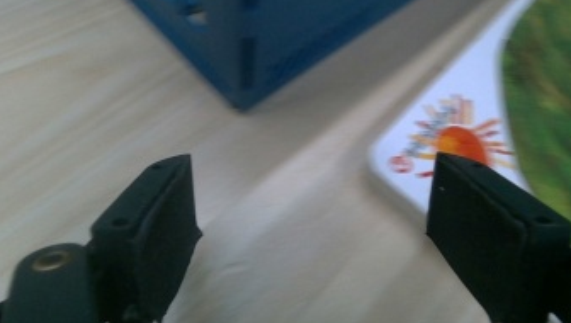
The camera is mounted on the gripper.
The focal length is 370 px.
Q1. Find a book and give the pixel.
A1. (x=546, y=96)

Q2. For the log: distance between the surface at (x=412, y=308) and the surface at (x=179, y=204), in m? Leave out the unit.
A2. 0.08

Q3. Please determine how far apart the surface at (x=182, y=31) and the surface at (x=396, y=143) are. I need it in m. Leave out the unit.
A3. 0.09

